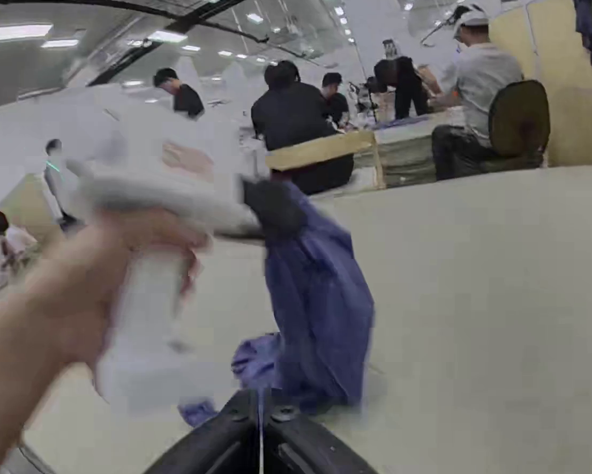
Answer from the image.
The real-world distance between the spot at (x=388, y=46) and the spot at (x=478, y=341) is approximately six hundred fifty-one centimetres.
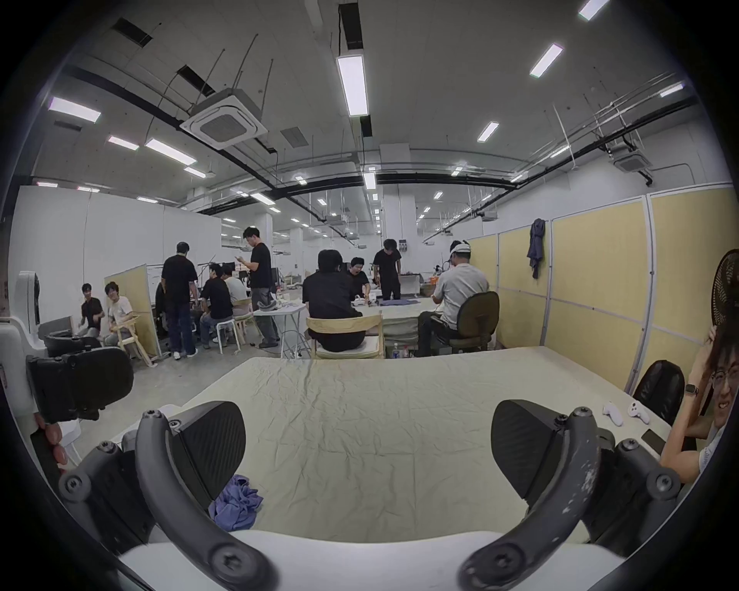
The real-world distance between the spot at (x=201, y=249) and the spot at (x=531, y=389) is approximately seven hundred four centimetres.
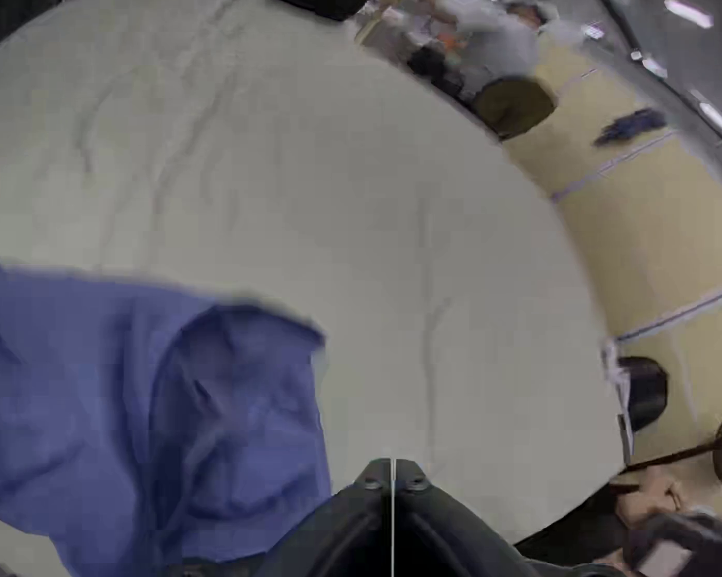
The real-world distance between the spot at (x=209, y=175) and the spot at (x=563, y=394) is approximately sixty-six centimetres.
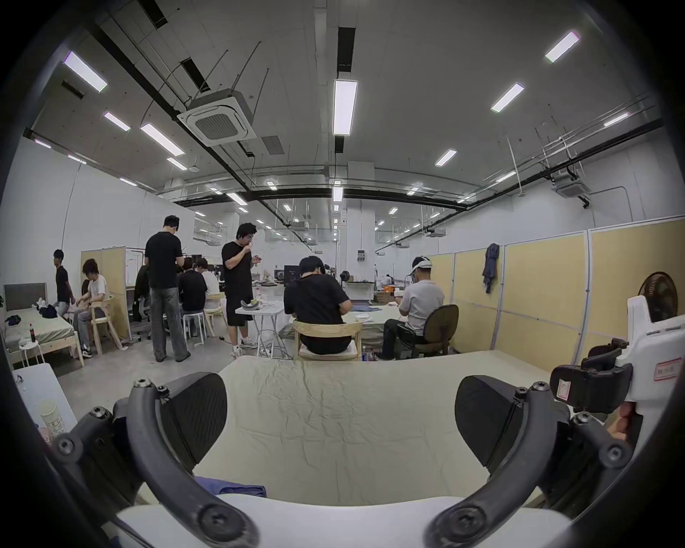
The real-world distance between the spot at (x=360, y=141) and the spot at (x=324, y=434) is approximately six hundred ninety-three centimetres.
